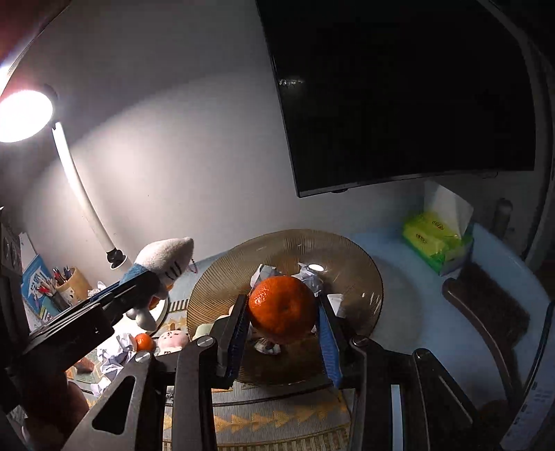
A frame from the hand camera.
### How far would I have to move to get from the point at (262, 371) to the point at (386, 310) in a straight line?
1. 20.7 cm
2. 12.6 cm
1.

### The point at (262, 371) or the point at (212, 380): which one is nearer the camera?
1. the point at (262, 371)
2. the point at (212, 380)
2.

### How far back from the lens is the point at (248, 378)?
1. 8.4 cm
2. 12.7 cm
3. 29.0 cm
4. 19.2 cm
4.

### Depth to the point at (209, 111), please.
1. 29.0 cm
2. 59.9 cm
1.

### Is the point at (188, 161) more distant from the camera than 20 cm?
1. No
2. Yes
2.

